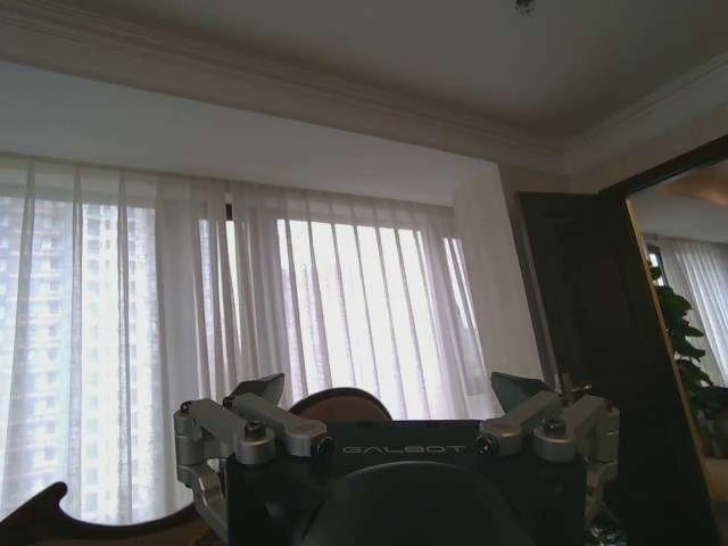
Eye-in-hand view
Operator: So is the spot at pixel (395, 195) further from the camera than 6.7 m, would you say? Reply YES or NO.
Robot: NO
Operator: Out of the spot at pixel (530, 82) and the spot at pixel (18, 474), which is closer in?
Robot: the spot at pixel (18, 474)
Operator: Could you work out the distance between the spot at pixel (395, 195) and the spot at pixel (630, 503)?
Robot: 2.06 m
